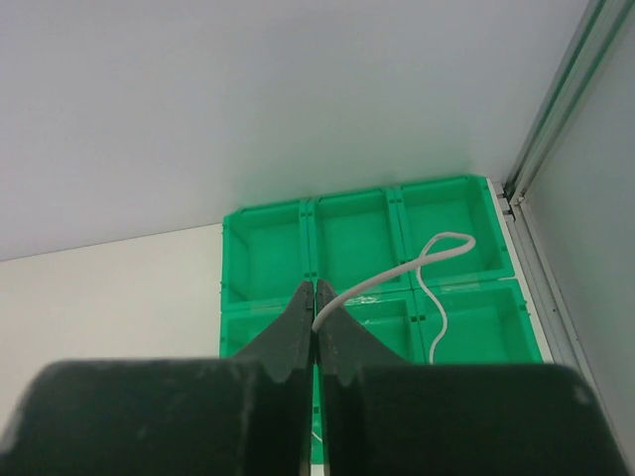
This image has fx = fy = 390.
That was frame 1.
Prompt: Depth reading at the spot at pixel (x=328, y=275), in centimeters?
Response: approx. 56.4 cm

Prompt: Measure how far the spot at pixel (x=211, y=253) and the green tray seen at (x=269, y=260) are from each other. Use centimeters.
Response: approx. 10.2 cm

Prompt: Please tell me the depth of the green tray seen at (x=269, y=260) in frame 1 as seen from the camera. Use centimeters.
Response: approx. 59.1 cm

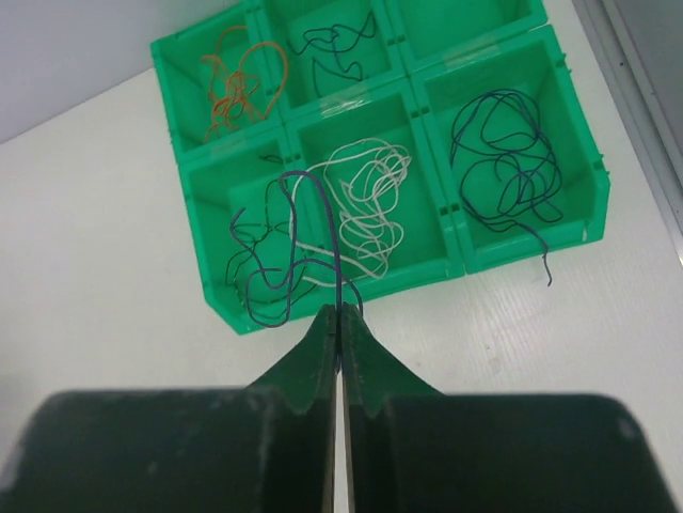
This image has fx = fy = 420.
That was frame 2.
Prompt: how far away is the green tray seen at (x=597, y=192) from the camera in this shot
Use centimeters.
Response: approx. 32.7 cm

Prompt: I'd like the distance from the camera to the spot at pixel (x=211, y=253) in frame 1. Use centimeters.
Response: approx. 62.2 cm

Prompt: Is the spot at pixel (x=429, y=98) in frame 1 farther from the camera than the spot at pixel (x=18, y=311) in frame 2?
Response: no

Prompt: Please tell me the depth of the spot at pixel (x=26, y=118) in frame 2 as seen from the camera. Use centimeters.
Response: approx. 55.0 cm

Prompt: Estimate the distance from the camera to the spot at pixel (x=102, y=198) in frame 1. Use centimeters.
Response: approx. 56.1 cm

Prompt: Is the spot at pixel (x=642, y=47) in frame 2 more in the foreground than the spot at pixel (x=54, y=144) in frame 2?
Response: yes

